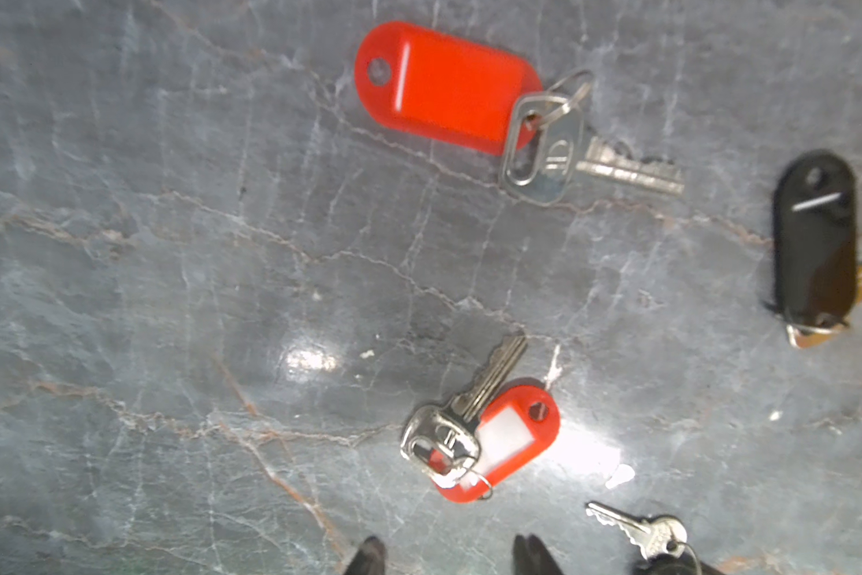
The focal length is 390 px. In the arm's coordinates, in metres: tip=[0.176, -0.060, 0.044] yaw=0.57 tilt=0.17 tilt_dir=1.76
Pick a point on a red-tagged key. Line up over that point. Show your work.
Red-tagged key: at (438, 86)
Going straight down, the gripper lands at: (441, 455)
Gap right in the picture ≈ -0.001 m
Gap up in the picture ≈ 0.103 m
Picture right, in the arm's axes = (cos(yaw), sin(yaw)) = (cos(0.57), sin(0.57)) = (0.842, 0.540)
Picture up, in the arm's axes = (-sin(yaw), cos(yaw)) = (-0.540, 0.842)
Move = gap right × picture right + gap up × picture up = -0.001 × (0.842, 0.540) + 0.103 × (-0.540, 0.842) = (-0.056, 0.086) m
Goal = tip + move = (0.176, -0.060) + (-0.056, 0.086) = (0.120, 0.026) m
Distance to move = √((-0.056)² + 0.086²) = 0.103 m
Lined up to begin with (within 0.02 m)? 0.103 ≥ 0.02, so no
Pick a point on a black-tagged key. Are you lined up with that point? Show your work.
Black-tagged key: at (816, 192)
Going straight down, the gripper lands at: (441, 455)
Gap right in the picture ≈ 0.108 m
Gap up in the picture ≈ 0.079 m
Picture right, in the arm's axes = (cos(yaw), sin(yaw)) = (cos(0.57), sin(0.57)) = (0.842, 0.540)
Picture up, in the arm's axes = (-sin(yaw), cos(yaw)) = (-0.540, 0.842)
Move = gap right × picture right + gap up × picture up = 0.108 × (0.842, 0.540) + 0.079 × (-0.540, 0.842) = (0.048, 0.125) m
Goal = tip + move = (0.176, -0.060) + (0.048, 0.125) = (0.224, 0.065) m
Distance to move = √(0.048² + 0.125²) = 0.134 m
Lined up (within 0.02 m)? 0.134 ≥ 0.02, so no
